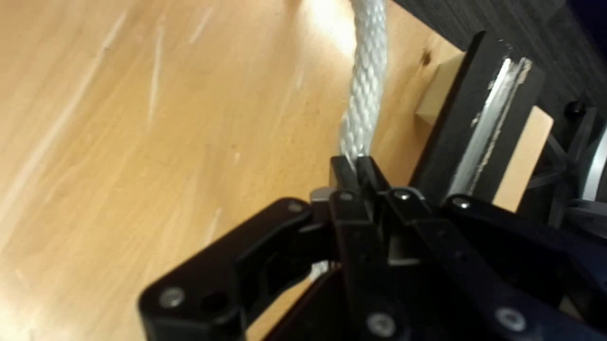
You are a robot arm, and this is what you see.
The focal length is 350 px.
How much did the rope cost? Can't tell from the photo.
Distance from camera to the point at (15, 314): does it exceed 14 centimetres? yes
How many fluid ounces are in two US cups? 16 fluid ounces
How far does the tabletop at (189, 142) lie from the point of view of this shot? 28.3 centimetres
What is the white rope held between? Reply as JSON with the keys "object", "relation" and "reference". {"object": "white rope", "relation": "between", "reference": "black gripper fingers"}
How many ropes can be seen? There is one rope in view.
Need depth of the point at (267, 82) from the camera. 30.0 centimetres
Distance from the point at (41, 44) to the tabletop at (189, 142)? 12.4 centimetres
